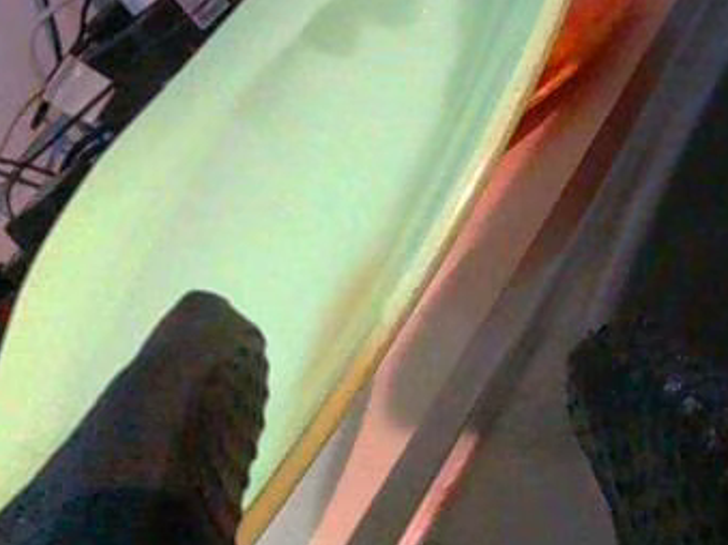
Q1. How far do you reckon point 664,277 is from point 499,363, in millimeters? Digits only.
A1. 59

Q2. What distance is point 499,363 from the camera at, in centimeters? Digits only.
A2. 23.9

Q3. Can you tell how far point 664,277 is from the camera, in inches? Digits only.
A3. 10.0

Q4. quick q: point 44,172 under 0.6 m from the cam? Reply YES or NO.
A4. NO

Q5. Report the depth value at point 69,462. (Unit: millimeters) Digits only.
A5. 71

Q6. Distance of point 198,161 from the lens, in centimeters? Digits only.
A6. 25.9

